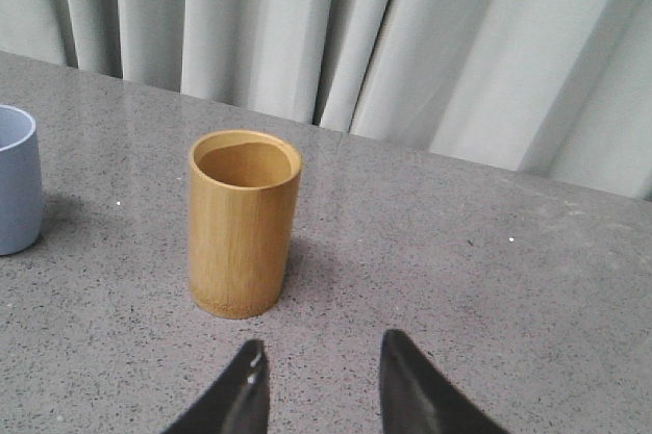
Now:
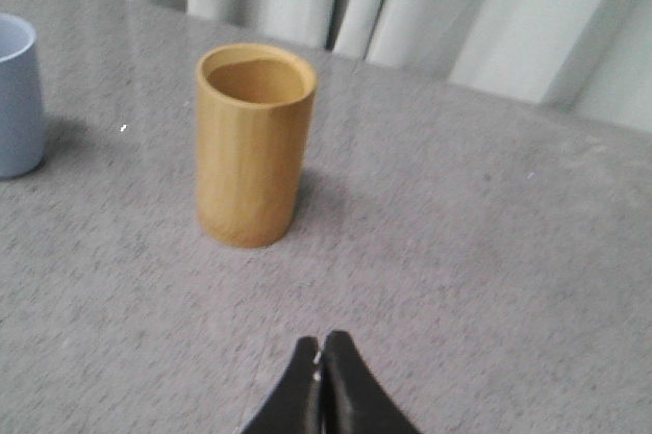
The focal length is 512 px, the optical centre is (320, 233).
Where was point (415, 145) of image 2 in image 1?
[399, 212]
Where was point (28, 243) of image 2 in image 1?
[23, 319]
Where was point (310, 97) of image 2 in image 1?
[297, 176]
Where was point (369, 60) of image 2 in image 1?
[353, 133]
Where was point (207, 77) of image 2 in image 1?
[199, 161]
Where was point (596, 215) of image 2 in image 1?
[576, 277]
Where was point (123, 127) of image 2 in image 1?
[118, 203]
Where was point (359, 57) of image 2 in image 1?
[344, 130]
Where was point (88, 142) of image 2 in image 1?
[83, 218]
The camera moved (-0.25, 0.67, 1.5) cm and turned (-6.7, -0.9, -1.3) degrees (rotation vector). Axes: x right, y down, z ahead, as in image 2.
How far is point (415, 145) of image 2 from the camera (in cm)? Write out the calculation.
Match in image 1: (399, 212)
Lens distortion: small
With the camera's turn undone = (399, 212) rotated by (6.7, 0.9, 1.3) degrees = (409, 153)
Parallax in y = 153 - 145 = 8 px, too small to triangulate
Depth by eye ≈ 55.2 cm
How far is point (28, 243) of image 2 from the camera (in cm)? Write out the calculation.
Match in image 1: (23, 319)
Lens distortion: small
With the camera's turn undone = (23, 319) rotated by (6.7, 0.9, 1.3) degrees = (36, 251)
Parallax in x = 36 - 28 = 8 px, too small to triangulate
Depth by eye ≈ 37.3 cm
